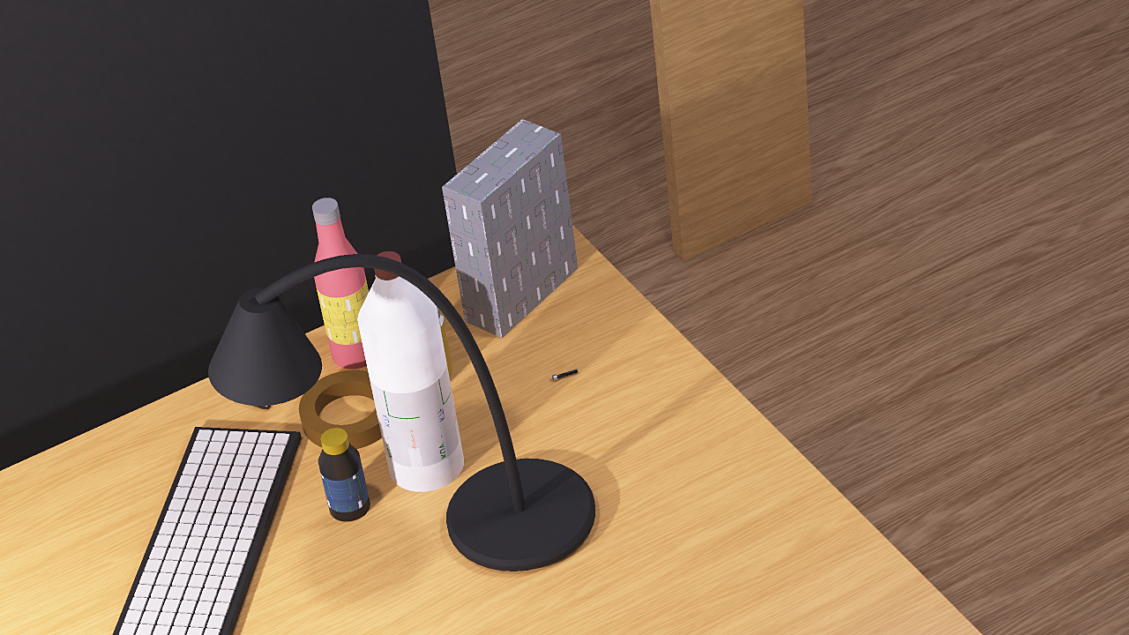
As far as I can tell, the surface at x=314, y=355 is 2.55 m from the camera.
Out of the surface at x=677, y=149 and the bottle at x=410, y=383, closest to the camera is the bottle at x=410, y=383.
The z-distance from the camera to the box at x=511, y=227 is 2.96 m.
The vector from the surface at x=213, y=511 to the bottle at x=410, y=383 has a length of 0.29 m.
